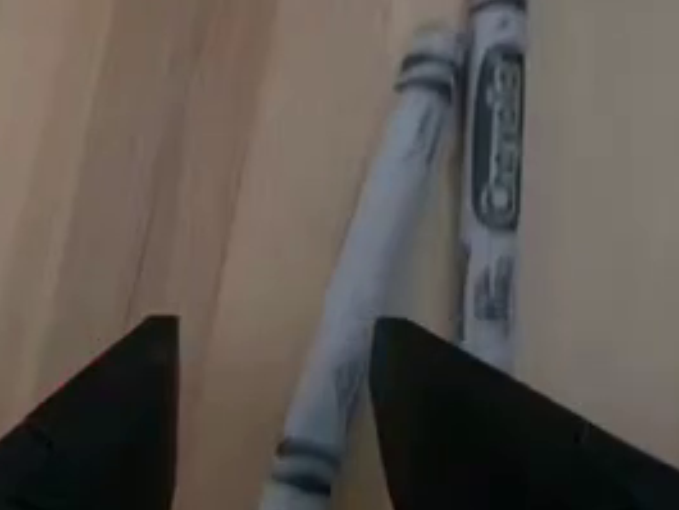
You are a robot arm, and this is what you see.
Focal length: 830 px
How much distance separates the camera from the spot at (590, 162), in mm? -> 133
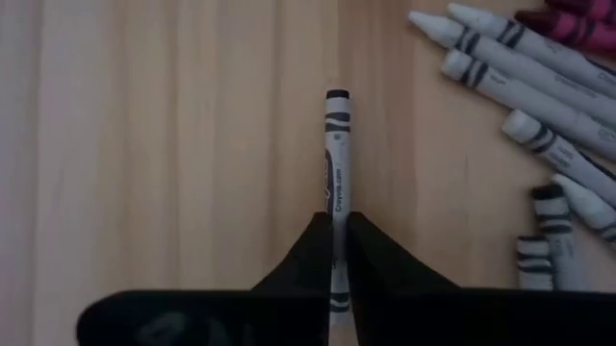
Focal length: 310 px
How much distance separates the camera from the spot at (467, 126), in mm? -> 98
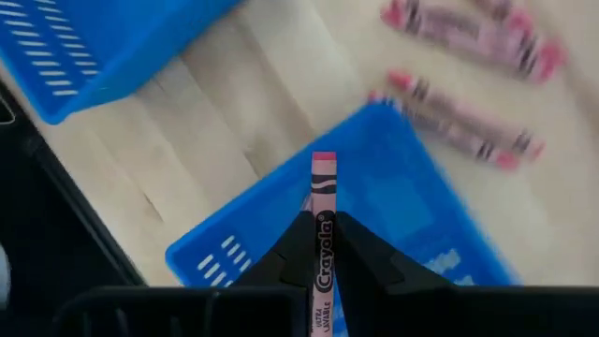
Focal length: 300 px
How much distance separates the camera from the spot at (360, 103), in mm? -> 182
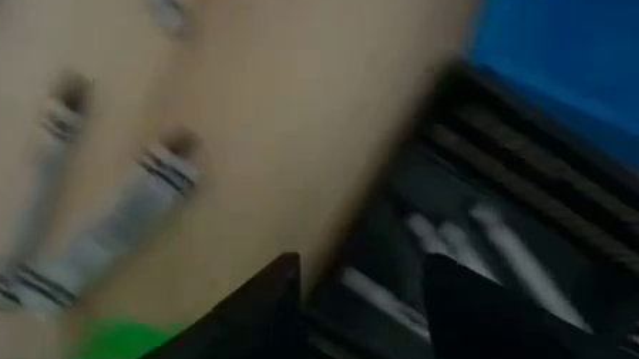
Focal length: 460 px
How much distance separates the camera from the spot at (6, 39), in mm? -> 178
